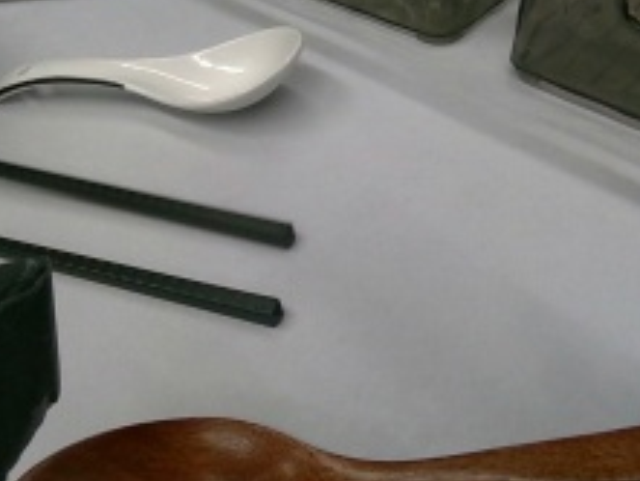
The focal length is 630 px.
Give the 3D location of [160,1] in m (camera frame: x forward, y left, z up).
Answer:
(0.291, 0.075, 0.113)

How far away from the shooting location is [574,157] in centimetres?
19.8

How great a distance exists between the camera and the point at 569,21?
0.198 metres

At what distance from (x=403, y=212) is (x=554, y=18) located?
0.079 m

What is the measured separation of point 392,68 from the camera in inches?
9.37

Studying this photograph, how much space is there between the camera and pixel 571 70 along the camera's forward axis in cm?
20.8

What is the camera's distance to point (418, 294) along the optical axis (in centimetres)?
17.0

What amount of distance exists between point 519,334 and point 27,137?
0.188 m

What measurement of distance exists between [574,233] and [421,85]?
0.267 feet

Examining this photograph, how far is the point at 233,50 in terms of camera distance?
0.229m

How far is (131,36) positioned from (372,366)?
7.66 inches

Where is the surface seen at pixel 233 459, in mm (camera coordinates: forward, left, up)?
(133, 18, -46)

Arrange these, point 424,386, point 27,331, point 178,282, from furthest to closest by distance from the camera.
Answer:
point 178,282
point 424,386
point 27,331

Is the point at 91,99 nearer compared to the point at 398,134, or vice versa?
the point at 398,134

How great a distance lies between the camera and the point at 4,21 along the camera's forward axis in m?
0.296

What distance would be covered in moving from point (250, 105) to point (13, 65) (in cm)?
11.9

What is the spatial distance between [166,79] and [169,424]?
0.137 meters

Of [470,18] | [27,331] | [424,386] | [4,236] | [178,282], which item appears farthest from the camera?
[470,18]

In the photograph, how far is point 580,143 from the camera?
202 mm

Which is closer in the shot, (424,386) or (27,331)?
(27,331)

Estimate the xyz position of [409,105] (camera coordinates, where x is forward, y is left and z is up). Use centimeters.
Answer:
(22.3, -3.1, 4.7)

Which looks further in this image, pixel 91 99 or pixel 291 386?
pixel 91 99

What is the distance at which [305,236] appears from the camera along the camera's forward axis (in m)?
0.187
